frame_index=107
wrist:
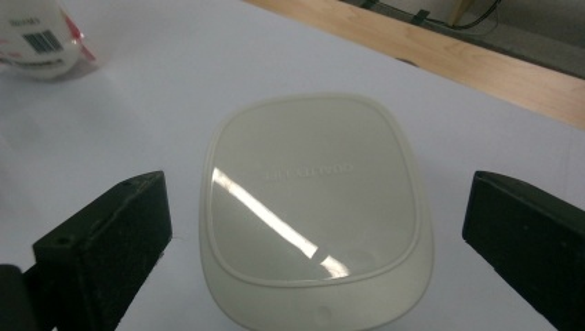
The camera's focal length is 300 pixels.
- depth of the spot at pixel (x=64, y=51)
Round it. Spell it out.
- Twenty-nine centimetres.
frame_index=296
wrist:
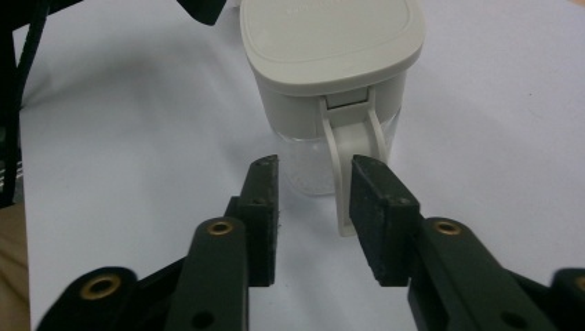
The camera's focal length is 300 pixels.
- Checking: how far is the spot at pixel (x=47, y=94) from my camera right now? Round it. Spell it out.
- Thirty-two centimetres.
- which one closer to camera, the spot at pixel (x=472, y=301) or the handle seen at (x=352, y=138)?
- The spot at pixel (x=472, y=301).
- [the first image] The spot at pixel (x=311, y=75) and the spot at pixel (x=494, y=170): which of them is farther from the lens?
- The spot at pixel (x=311, y=75).
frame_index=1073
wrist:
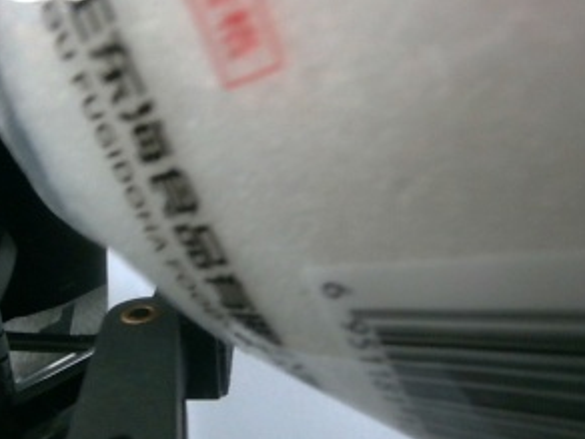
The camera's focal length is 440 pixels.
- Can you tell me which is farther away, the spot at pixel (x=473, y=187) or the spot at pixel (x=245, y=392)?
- The spot at pixel (x=245, y=392).
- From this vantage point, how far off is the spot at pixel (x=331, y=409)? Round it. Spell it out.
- Seventeen centimetres.
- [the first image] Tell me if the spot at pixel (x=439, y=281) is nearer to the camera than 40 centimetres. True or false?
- True.
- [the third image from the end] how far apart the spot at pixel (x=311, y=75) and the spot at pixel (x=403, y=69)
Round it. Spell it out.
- Nine centimetres.
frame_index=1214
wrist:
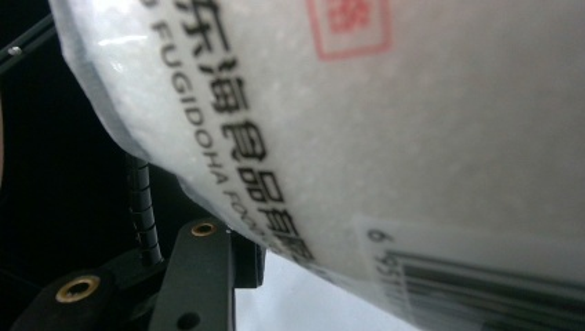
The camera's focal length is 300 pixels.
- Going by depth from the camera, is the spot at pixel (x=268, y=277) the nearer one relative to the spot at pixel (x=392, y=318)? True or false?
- False.
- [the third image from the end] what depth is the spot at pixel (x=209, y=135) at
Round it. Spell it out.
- Twenty-five centimetres.
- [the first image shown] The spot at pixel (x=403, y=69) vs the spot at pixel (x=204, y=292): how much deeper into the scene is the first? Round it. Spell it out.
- Nine centimetres.
